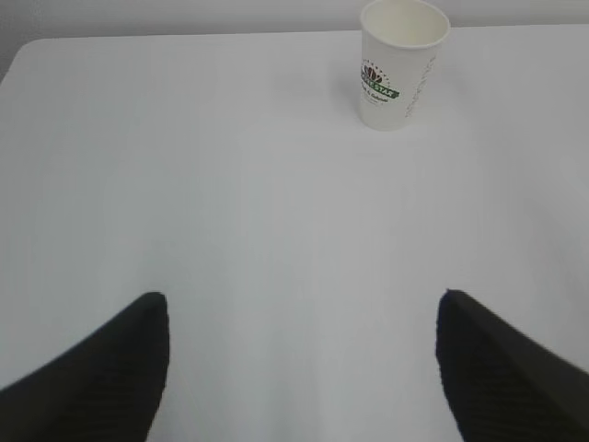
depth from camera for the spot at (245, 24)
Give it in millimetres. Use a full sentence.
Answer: In camera coordinates, the spot at (245, 24) has a depth of 648 mm.
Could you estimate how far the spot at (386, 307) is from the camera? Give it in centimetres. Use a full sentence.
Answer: The z-distance from the camera to the spot at (386, 307) is 38.1 cm.
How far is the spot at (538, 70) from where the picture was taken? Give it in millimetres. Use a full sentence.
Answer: From the viewpoint of this photo, the spot at (538, 70) is 587 mm away.
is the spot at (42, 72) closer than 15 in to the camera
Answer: no
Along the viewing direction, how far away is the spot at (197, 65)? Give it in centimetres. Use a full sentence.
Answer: In camera coordinates, the spot at (197, 65) has a depth of 58.6 cm.
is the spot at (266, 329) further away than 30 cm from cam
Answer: yes
